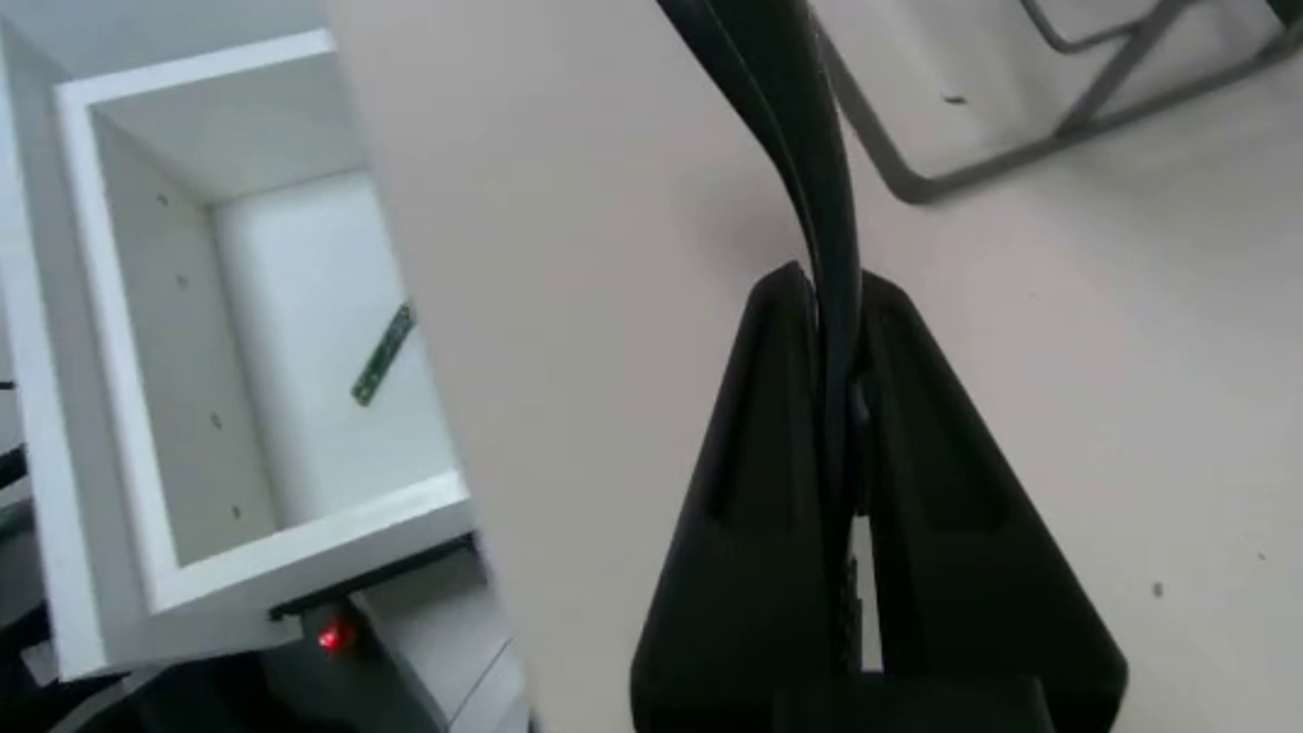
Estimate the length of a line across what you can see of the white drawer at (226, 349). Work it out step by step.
Physical size ~ 37.9 cm
Edge pixels: (182, 61), (272, 641)
Size in pixels = sqrt((272 - 182)**2 + (641 - 61)**2) = 587 px
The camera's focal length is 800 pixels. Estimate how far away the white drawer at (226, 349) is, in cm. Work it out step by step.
Depth = focal length * physical size / size in pixels = 800 * 37.9 / 587 = 51.7 cm
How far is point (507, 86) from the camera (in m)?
0.195
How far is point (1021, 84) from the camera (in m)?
0.213
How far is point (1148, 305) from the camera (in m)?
0.204
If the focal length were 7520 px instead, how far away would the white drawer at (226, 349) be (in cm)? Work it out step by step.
Depth = focal length * physical size / size in pixels = 7520 * 37.9 / 587 = 485.5 cm
